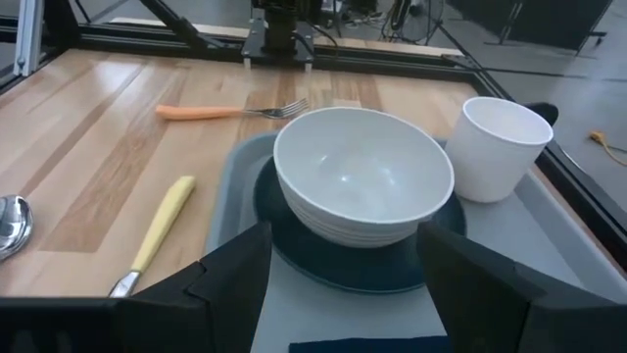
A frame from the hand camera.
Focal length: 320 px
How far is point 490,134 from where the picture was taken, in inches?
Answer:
11.6 inches.
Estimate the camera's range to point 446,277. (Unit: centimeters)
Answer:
8.7 centimeters.
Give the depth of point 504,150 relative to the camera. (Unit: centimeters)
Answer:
29.5 centimeters.
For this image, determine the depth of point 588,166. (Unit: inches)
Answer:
78.2 inches.
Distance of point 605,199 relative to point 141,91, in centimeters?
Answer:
60.8 centimeters.
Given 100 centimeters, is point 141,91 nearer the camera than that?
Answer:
Yes.
